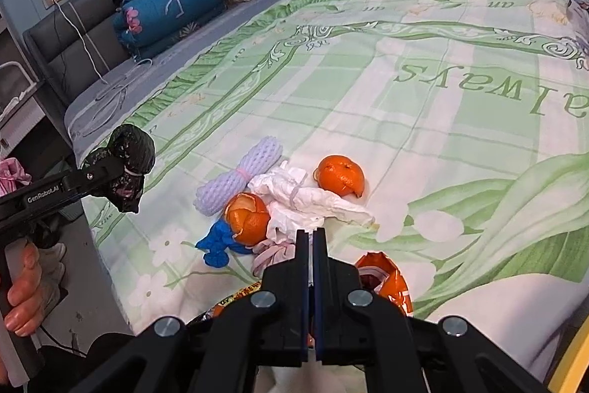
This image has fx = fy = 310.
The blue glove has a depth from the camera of 35 centimetres.
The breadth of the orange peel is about 5 centimetres.
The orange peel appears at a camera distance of 31 centimetres.
